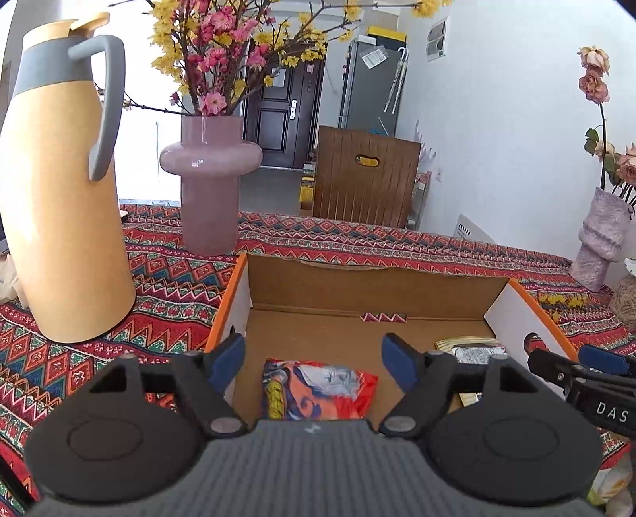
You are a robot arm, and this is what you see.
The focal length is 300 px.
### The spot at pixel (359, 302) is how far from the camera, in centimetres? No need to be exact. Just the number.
33

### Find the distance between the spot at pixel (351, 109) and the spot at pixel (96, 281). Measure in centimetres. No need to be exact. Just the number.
293

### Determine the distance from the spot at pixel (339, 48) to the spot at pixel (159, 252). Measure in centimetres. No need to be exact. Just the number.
439

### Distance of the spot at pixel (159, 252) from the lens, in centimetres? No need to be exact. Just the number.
41

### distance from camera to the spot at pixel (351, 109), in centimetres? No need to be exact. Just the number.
265

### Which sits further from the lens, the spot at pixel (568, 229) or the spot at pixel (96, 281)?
spot at pixel (568, 229)

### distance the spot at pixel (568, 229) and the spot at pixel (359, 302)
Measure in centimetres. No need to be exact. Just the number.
90

